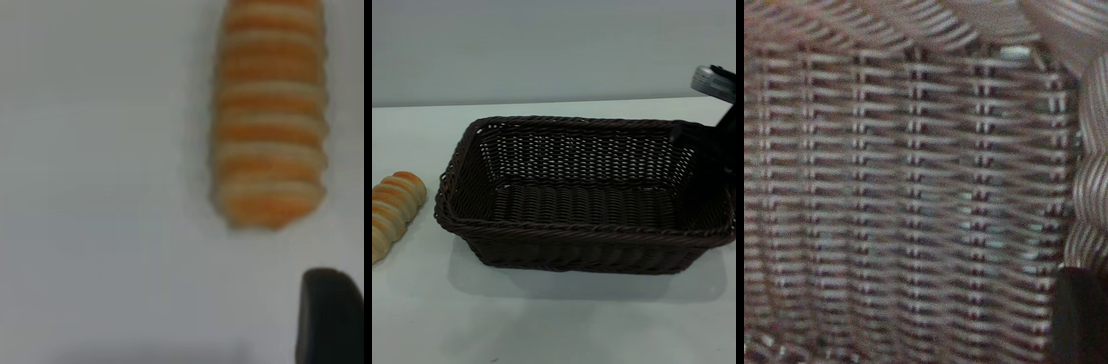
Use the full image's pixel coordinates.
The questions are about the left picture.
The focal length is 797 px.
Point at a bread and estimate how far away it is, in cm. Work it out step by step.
Position in the image: (270, 103)
Edge pixels: (213, 101), (326, 106)
Apparent span = sqrt((326 - 213)**2 + (106 - 101)**2) = 113 px
Physical span ~ 6.4 cm
Depth = focal length * physical span / apparent span = 797 * 6.4 / 113 = 45.1 cm
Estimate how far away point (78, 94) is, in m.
0.49
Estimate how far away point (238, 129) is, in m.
0.44
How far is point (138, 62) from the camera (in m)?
0.49
